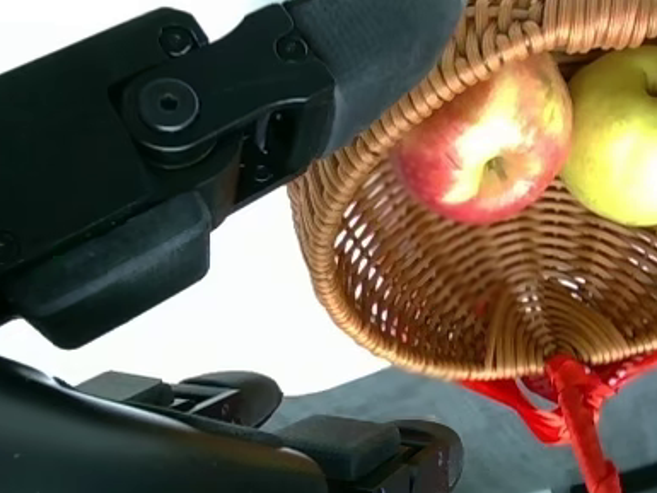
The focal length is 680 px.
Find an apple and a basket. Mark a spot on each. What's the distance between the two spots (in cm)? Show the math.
Apple: pixel (487, 154), depth ~ 22.3 cm
Basket: pixel (456, 301), depth ~ 32.9 cm
Offset across the image ~ 5.1 cm
Depth offset = 32.9 - 22.3 = 10.6 cm
Straight-line distance = sqrt(offset across the image**2 + depth offset**2) = sqrt(5.1**2 + 10.6**2) = 11.8 cm
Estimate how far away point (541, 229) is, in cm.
32.9
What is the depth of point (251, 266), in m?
0.363
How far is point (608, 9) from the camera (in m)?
0.178
